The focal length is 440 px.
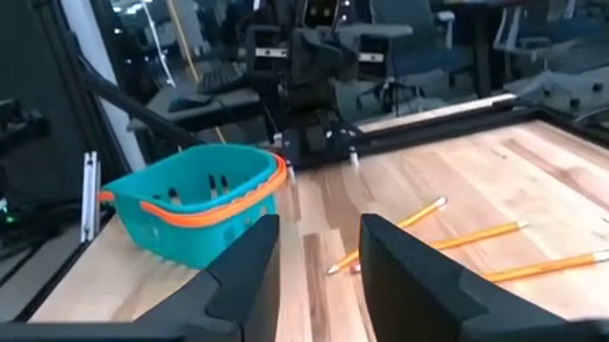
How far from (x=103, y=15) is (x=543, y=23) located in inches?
130.08

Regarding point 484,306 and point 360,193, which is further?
point 360,193

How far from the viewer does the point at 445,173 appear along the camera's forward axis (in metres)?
0.621

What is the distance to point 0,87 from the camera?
247.3cm

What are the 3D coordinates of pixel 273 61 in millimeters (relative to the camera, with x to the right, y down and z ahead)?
(-38, -137, 544)

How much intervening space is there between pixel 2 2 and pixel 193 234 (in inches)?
112.00

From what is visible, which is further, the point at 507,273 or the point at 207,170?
the point at 207,170

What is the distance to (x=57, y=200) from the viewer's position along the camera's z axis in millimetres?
829

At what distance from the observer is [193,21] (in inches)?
131.56

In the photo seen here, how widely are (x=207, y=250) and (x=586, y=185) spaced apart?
43.2 centimetres

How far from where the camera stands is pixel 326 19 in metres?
0.571

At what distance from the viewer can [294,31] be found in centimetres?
53.6

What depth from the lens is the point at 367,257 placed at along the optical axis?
98 millimetres

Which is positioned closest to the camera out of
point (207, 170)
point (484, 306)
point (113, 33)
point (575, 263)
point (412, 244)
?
point (484, 306)

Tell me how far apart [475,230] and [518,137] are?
11.02 inches

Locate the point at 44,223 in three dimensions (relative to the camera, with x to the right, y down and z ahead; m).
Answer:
(-0.480, 0.097, 0.786)

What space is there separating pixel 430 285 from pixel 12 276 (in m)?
3.176

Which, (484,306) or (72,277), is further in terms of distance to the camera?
(72,277)

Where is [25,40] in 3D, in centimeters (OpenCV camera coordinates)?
(-169.6, -79.6, 253.9)

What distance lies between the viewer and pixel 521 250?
42.7 cm

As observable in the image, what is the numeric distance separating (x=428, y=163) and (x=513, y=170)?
11.6cm

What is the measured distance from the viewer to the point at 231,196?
1.488 ft

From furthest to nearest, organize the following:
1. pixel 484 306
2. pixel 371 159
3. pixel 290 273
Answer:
pixel 371 159, pixel 290 273, pixel 484 306
